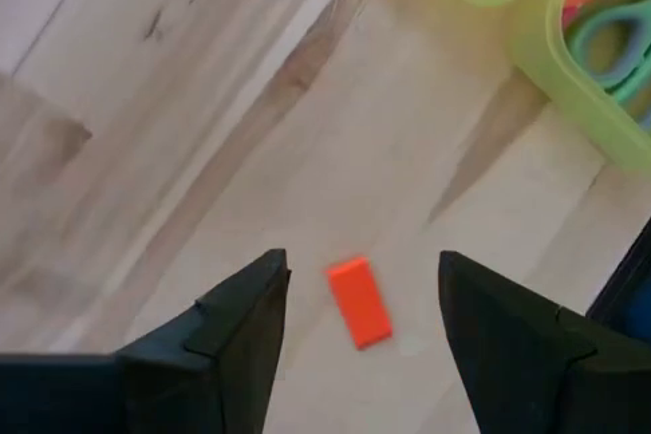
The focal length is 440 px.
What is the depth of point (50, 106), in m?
0.166
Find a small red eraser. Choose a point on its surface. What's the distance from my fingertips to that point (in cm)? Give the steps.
Where the fingertips would meet: pixel (371, 272), depth ≈ 11.0 cm
Small red eraser: pixel (356, 295), depth ≈ 21.2 cm
Ahead = object depth - fingertip depth = 21.2 - 11.0 = 10.2 cm
Right of the fingertips ≈ 0.2 cm
Down from the fingertips ≈ 2.9 cm
Straight-line distance = sqrt(ahead^2 + right^2 + down^2) = sqrt(10.2^2 + 0.2^2 + 2.9^2) = 10.6 cm
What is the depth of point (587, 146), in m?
0.245
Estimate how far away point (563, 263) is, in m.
0.252
